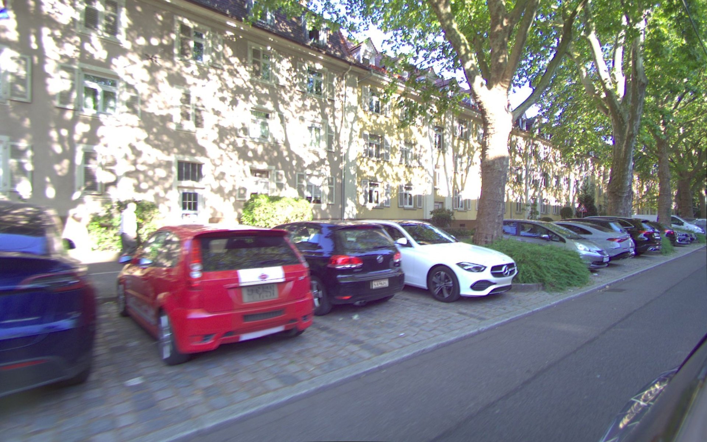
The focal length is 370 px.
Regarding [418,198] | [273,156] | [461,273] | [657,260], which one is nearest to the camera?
[461,273]

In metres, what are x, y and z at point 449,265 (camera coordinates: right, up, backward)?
(1.83, -0.86, -6.68)

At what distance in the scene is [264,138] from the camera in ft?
60.8

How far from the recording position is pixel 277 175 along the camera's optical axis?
1875 cm

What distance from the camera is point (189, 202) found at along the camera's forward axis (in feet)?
53.1

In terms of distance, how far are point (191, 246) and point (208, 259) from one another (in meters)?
0.31

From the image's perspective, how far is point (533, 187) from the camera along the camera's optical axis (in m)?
38.9

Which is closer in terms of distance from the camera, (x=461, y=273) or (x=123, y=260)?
(x=123, y=260)

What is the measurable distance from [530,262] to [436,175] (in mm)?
22280

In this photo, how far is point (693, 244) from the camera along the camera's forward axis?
21920 mm

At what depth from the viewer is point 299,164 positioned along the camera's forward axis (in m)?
19.7

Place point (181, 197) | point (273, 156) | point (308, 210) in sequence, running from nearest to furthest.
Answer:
point (181, 197) < point (273, 156) < point (308, 210)

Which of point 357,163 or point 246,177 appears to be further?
point 357,163

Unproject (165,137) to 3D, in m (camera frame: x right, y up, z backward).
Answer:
(-7.70, 3.18, -15.37)

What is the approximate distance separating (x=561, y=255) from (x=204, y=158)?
1430cm

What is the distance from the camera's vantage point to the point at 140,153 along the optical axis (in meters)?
14.7

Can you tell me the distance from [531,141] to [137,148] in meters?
36.7

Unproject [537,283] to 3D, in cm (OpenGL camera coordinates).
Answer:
(398, -135, -772)

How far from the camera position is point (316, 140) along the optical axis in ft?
69.1

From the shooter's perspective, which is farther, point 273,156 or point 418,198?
point 418,198

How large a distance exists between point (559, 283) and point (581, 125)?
2849cm

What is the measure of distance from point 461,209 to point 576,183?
26.8 meters

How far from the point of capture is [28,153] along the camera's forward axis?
12500 mm
